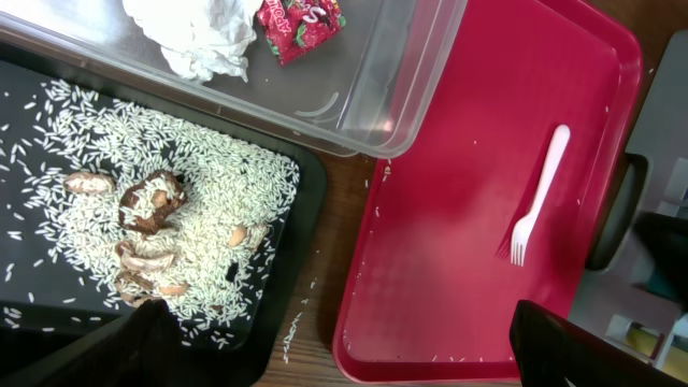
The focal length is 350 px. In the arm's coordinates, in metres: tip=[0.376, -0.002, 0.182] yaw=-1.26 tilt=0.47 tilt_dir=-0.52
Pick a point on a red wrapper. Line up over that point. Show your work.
Red wrapper: pixel (299, 23)
Where the gripper would land: (257, 204)
Error right in the picture ≈ 0.029 m
Error up in the picture ≈ 0.129 m
Picture right, in the arm's axes = (cos(yaw), sin(yaw)) = (cos(-1.26), sin(-1.26)) = (0.306, -0.952)
Picture up, in the arm's axes = (-sin(yaw), cos(yaw)) = (0.952, 0.306)
Move = error right * picture right + error up * picture up = 0.029 * (0.306, -0.952) + 0.129 * (0.952, 0.306) = (0.132, 0.012) m
Target = tip + move = (0.376, -0.002) + (0.132, 0.012) = (0.508, 0.010) m
Length of the move = sqrt(0.132^2 + 0.012^2) = 0.133 m
Lined up before the move (within 0.02 m)? 0.133 >= 0.02, so no
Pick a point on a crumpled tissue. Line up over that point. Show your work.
Crumpled tissue: pixel (199, 38)
Where the gripper would land: (257, 204)
Error right in the picture ≈ -0.036 m
Error up in the picture ≈ 0.110 m
Picture right, in the arm's axes = (cos(yaw), sin(yaw)) = (cos(-1.26), sin(-1.26)) = (0.306, -0.952)
Picture up, in the arm's axes = (-sin(yaw), cos(yaw)) = (0.952, 0.306)
Move = error right * picture right + error up * picture up = -0.036 * (0.306, -0.952) + 0.110 * (0.952, 0.306) = (0.094, 0.068) m
Target = tip + move = (0.376, -0.002) + (0.094, 0.068) = (0.470, 0.066) m
Length of the move = sqrt(0.094^2 + 0.068^2) = 0.116 m
Lined up before the move (within 0.02 m)? 0.116 >= 0.02, so no
